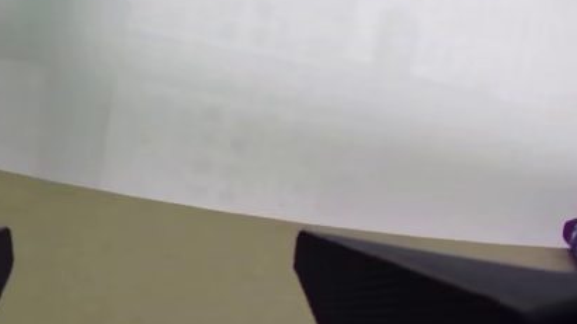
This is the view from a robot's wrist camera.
range to the point at (381, 271) - 3.3 inches
the point at (41, 35) distance from viewpoint - 19.9 inches
Euclidean distance the point at (518, 23) to the point at (136, 72) - 22.5 inches
the point at (282, 177) distance from viewpoint - 24.8 inches
estimated depth of the point at (136, 72) - 21.6 inches
